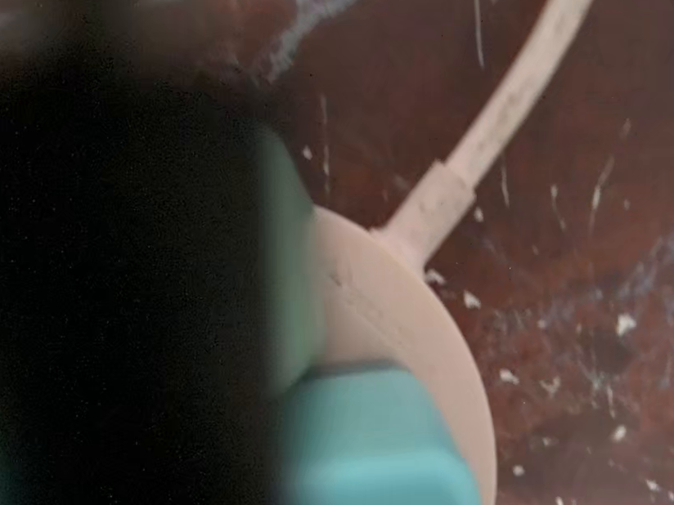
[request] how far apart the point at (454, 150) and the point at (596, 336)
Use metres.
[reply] 0.052 m
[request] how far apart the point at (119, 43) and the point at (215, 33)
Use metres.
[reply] 0.020 m
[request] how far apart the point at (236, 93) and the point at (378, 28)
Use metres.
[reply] 0.033 m
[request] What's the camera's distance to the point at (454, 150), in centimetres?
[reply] 12.4 cm
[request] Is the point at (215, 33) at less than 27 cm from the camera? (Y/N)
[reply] Y
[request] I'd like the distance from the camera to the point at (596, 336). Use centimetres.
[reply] 12.5 cm
